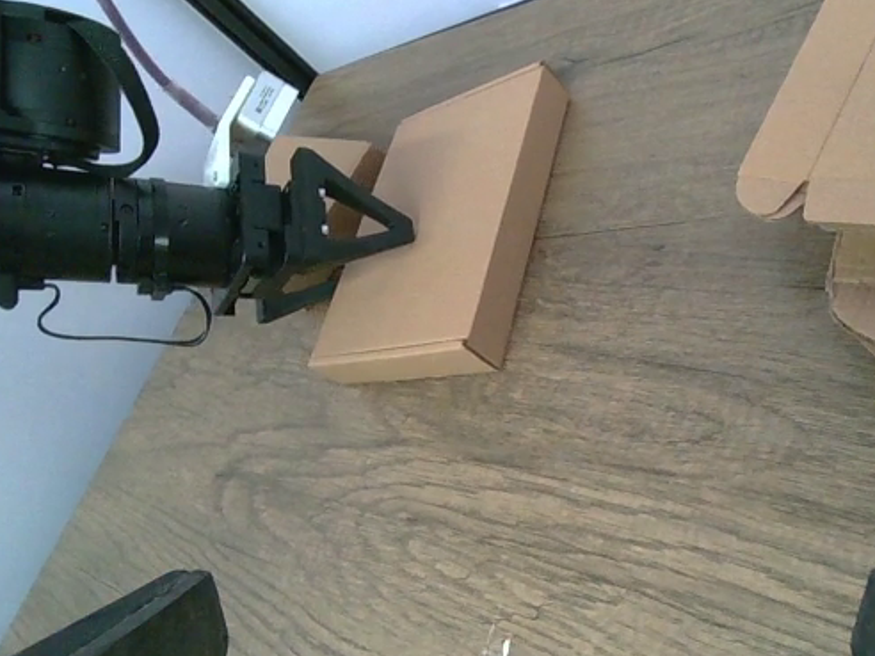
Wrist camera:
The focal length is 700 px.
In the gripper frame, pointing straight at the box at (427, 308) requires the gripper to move down.
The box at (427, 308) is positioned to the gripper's left.
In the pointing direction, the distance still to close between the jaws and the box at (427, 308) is 28.9 cm.
